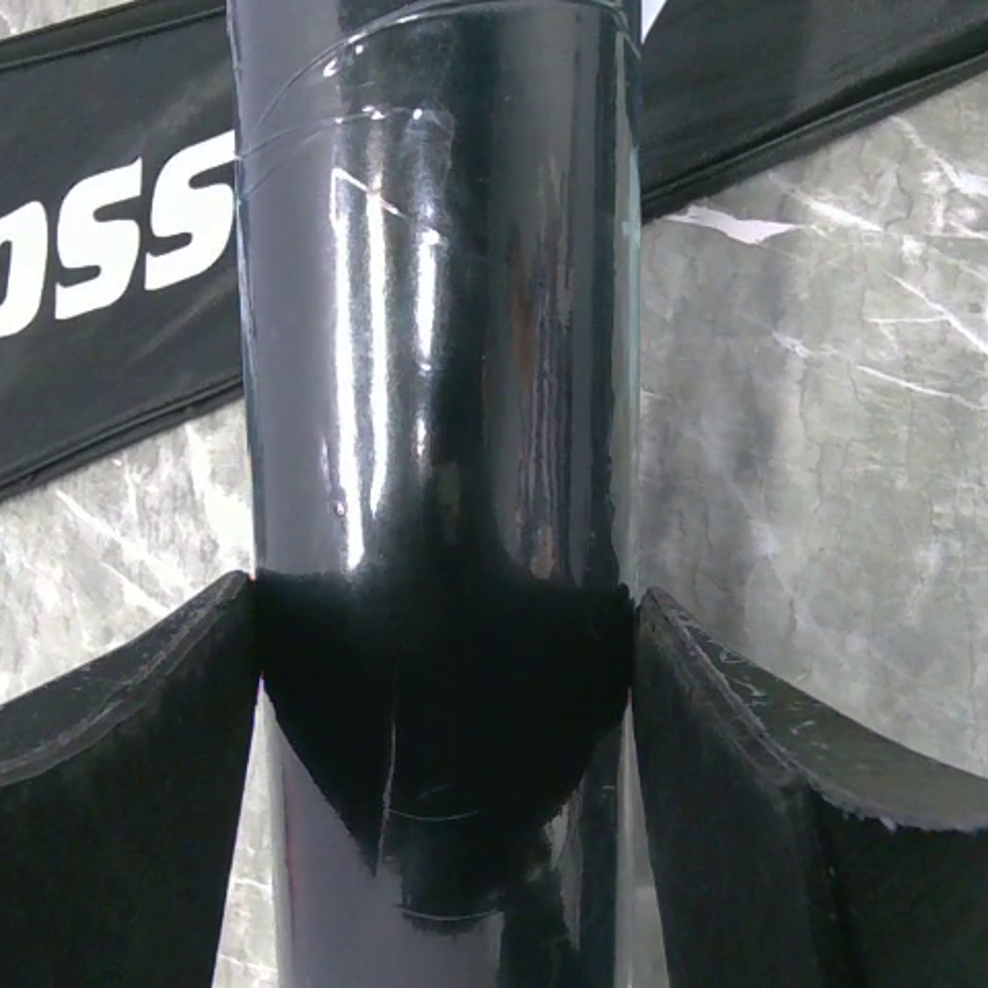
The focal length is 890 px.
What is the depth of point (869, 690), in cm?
21.6
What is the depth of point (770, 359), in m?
0.236
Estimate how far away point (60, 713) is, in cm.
8.8
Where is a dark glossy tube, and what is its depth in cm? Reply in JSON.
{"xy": [437, 114], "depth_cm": 11.2}
